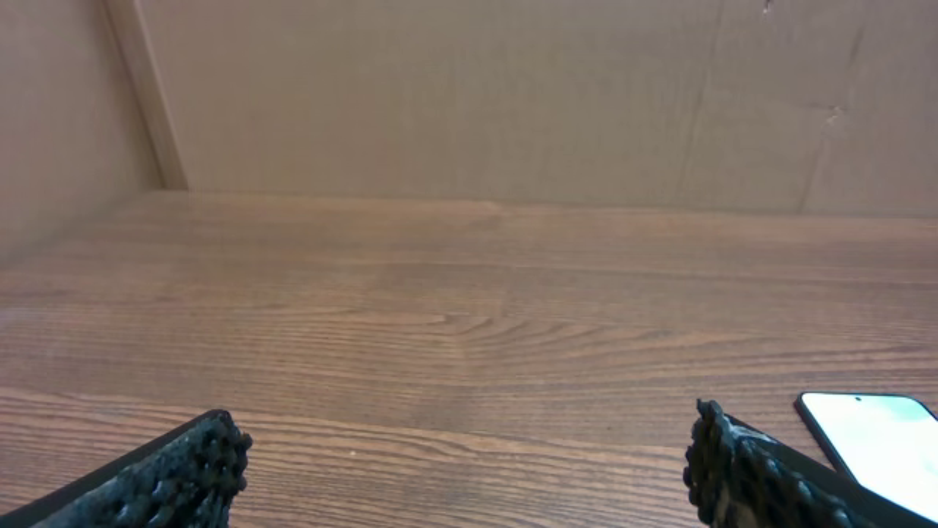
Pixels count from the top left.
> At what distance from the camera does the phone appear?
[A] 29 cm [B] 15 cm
[A] 29 cm
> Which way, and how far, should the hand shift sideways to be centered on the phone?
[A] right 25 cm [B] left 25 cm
[A] right 25 cm
